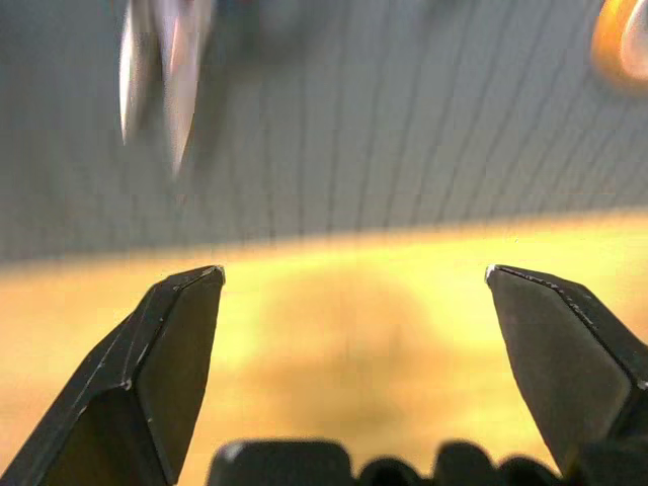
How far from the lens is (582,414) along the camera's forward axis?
2.82 inches

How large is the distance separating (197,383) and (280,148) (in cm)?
19.2

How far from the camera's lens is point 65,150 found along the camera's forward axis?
230 millimetres

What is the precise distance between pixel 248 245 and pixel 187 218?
0.05 meters

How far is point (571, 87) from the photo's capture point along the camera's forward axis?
254 mm

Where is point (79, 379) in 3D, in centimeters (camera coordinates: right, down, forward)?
(-3.9, 2.1, 6.3)

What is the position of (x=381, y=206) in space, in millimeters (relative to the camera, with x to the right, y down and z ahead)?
(44, -30, 305)

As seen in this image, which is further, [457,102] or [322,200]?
[322,200]

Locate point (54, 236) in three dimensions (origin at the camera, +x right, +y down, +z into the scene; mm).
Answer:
(-189, -6, 277)

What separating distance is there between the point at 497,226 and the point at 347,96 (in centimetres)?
18.6

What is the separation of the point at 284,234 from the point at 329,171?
2.53 inches

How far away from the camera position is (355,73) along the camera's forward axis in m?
0.23

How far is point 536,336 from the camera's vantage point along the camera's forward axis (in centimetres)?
8.6

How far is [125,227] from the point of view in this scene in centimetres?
28.0

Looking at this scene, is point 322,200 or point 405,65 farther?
point 322,200

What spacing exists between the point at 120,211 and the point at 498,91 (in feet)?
0.85

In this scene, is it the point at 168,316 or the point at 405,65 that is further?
the point at 405,65

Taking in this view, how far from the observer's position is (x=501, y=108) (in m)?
0.26

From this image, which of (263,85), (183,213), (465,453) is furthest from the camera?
(183,213)

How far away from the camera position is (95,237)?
28.3 cm

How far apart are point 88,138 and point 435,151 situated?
0.22 meters

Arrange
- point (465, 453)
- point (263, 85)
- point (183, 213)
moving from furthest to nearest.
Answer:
point (183, 213) → point (263, 85) → point (465, 453)

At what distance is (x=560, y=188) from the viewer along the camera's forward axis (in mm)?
321
